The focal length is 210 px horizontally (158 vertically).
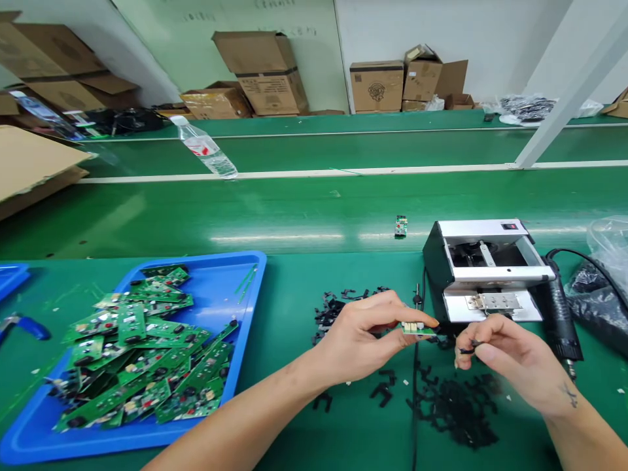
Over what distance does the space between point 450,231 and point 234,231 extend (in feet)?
1.736

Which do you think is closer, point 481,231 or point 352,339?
point 352,339

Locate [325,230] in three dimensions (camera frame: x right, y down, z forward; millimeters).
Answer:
(30, -17, 532)

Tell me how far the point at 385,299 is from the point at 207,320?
36.2 cm

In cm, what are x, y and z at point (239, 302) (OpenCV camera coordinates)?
(-13.2, 16.6, 43.9)

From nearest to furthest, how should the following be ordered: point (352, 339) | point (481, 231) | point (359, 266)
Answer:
point (352, 339) < point (481, 231) < point (359, 266)

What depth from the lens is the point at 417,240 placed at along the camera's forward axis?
0.437 m

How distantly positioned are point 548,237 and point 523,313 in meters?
0.321

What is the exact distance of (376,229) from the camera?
485mm

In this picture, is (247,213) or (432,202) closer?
(432,202)

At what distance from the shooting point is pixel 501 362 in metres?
0.152

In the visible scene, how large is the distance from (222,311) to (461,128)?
130.8 cm

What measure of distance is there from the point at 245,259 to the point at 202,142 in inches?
19.97

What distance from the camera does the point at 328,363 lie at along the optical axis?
19.9cm

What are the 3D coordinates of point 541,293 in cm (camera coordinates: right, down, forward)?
(39.0, 13.7, 26.6)

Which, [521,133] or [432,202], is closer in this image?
[432,202]

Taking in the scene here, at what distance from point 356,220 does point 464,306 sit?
353 mm

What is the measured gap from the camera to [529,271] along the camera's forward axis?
191 mm

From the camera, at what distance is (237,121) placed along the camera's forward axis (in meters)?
1.314

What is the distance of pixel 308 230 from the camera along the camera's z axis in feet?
1.791

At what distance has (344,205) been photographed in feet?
1.914

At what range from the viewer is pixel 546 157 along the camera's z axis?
79.4cm

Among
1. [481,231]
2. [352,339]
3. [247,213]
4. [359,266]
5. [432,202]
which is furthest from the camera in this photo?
[247,213]
